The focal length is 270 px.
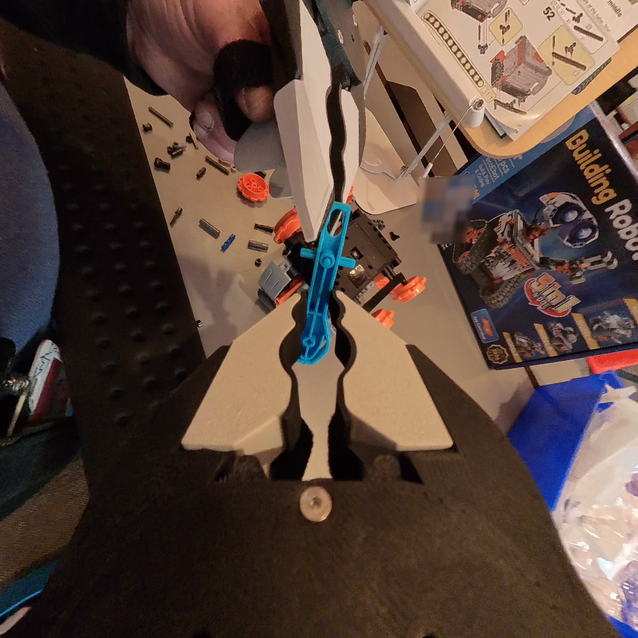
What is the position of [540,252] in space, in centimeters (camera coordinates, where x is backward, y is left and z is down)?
(-35.9, -29.7, -8.9)

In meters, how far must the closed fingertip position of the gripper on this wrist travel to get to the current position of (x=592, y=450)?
0.39

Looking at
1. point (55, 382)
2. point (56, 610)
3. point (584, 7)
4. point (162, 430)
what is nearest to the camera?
point (56, 610)

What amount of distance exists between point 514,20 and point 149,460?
493 mm

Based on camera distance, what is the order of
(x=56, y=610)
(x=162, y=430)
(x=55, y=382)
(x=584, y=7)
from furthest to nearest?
(x=584, y=7) → (x=55, y=382) → (x=162, y=430) → (x=56, y=610)

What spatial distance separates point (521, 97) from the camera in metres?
0.30

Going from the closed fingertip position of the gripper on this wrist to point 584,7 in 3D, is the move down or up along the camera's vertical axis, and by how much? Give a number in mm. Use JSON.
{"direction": "up", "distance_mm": 312}

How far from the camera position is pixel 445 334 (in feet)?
1.38

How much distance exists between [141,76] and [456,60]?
33.0 centimetres

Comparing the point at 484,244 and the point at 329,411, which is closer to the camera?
the point at 329,411

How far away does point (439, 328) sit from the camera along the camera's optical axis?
42.1 centimetres

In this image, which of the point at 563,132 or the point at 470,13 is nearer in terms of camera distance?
the point at 470,13

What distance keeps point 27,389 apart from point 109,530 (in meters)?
0.20

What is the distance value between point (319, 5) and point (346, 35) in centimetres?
3.1

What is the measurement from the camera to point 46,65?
275 mm

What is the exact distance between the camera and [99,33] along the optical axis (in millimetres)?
164

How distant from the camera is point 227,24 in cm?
13.0

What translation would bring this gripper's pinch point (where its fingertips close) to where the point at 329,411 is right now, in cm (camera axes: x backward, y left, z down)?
(-15.2, -1.1, 12.0)

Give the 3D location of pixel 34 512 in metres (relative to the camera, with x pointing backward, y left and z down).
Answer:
(-0.214, 0.227, 0.155)

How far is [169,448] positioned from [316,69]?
0.16m

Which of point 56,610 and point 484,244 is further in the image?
point 484,244

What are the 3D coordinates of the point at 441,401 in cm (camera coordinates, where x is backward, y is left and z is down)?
(-7.4, -3.4, 2.3)

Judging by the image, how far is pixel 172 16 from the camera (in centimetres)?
13.9

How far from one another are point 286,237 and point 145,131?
25.1cm

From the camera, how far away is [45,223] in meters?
0.17

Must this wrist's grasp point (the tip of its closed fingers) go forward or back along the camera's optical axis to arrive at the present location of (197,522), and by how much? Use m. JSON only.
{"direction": "back", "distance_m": 0.106}

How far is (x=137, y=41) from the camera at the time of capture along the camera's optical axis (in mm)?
159
